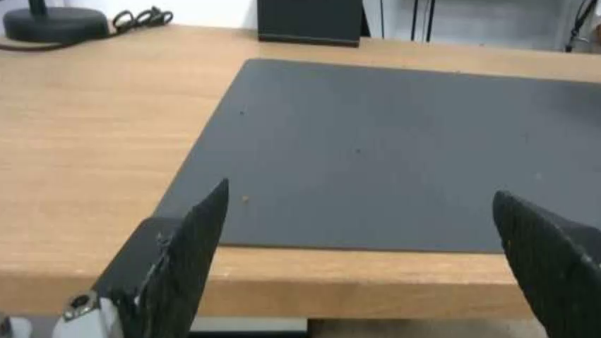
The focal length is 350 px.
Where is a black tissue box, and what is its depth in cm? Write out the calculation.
Location: (304, 8)
Edges: (257, 4), (361, 11)
Apparent span = sqrt((361 - 257)^2 + (11 - 4)^2) = 104 px
True span: about 19.8 cm
Distance = focal length * true span / apparent span = 350 * 19.8 / 104 = 66.6 cm
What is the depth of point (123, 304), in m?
0.075
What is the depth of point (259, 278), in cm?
21.4
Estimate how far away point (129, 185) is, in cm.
26.4
